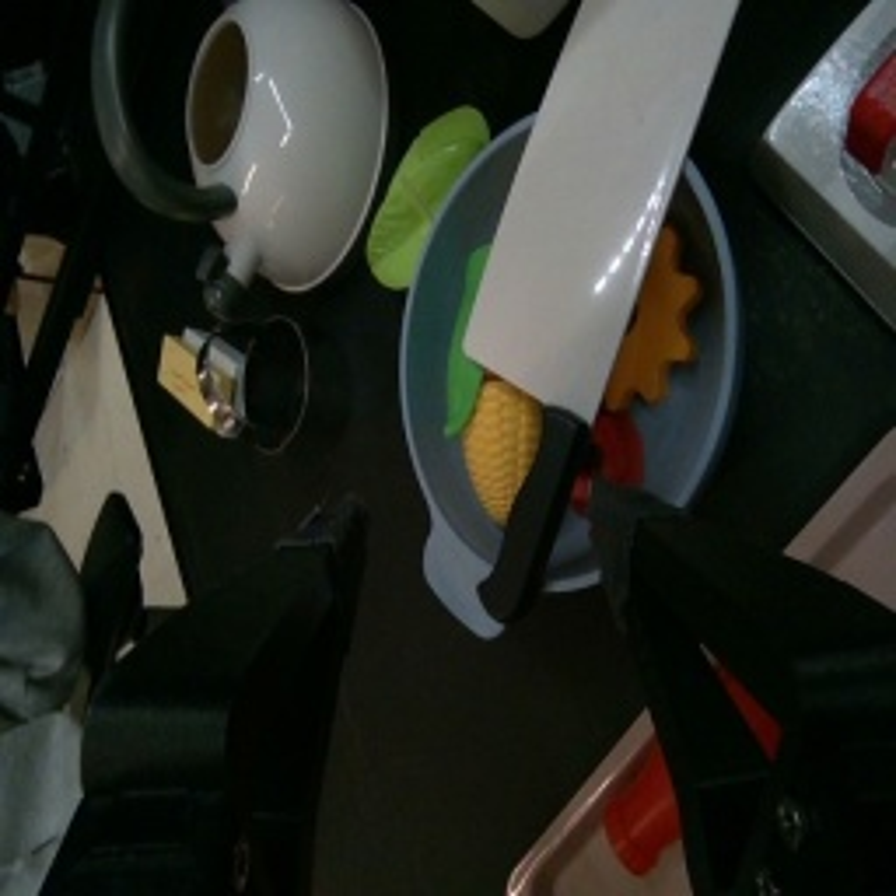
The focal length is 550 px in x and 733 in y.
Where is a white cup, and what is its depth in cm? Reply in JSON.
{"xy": [281, 127], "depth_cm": 25.6}
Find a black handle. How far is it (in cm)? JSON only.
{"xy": [540, 533], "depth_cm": 16.7}
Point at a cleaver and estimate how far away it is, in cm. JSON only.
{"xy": [603, 194], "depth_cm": 16.5}
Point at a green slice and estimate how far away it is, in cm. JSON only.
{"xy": [428, 194], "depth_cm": 22.5}
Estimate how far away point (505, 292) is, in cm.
18.2
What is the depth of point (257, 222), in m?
0.272
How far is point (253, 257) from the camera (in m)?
0.279
